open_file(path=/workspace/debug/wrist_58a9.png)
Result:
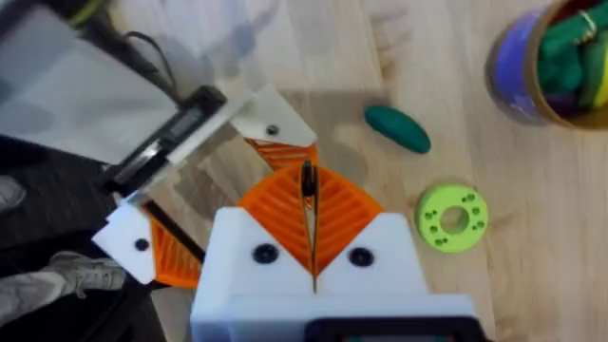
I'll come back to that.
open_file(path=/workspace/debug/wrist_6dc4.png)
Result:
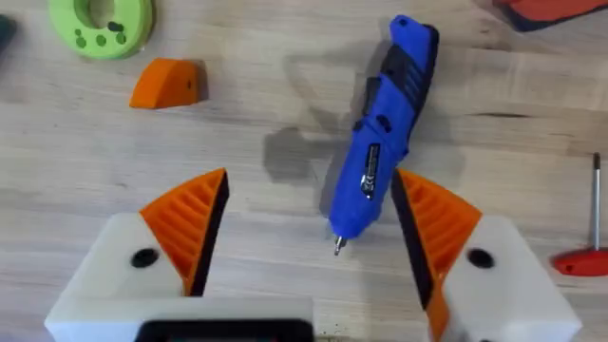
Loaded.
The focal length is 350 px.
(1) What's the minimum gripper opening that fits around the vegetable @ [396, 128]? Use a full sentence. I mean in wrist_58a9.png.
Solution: The vegetable @ [396, 128] measures 3.5 centimeters across.
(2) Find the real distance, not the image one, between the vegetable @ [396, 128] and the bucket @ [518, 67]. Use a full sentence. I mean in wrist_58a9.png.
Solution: The vegetable @ [396, 128] and the bucket @ [518, 67] are 13.4 centimeters apart.
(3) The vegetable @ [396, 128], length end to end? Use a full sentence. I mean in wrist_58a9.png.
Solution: From one end to the other, the vegetable @ [396, 128] is roughly 9.2 centimeters.
